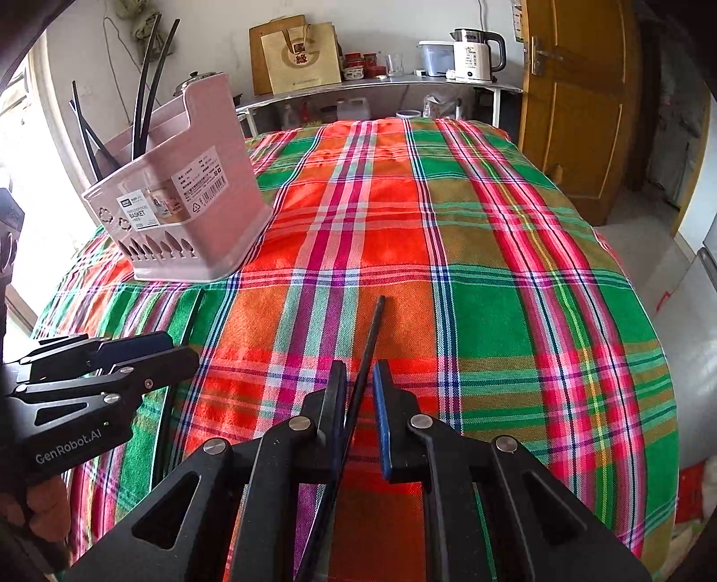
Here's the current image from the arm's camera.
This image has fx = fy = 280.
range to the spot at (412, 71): 100.4 centimeters
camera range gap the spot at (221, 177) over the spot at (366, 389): 4.3 centimeters
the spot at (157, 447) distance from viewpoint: 11.0 centimeters
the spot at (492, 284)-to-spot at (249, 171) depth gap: 5.0 centimeters
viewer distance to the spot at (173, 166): 12.2 centimeters
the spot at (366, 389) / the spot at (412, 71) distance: 150.7 centimeters
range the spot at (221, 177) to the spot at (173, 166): 4.5 centimeters
